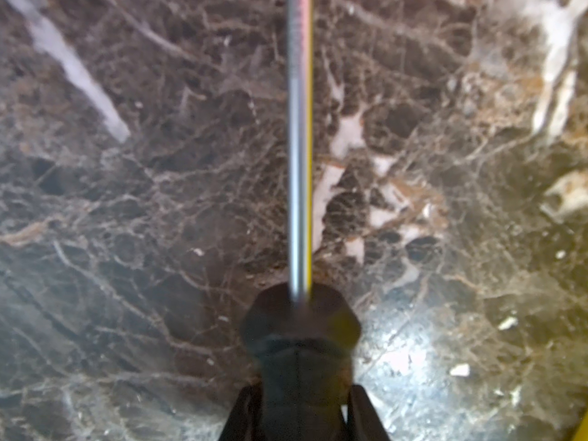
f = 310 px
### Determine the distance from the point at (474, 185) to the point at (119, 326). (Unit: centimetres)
around 10.9 cm

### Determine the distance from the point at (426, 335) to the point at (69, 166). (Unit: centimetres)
around 11.0 cm

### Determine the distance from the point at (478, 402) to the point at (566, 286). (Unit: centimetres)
around 4.4 cm

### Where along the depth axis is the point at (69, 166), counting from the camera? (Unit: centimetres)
around 8.2 cm

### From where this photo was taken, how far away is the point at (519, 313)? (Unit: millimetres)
around 91 mm

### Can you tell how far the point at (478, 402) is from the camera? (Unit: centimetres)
around 9.7 cm

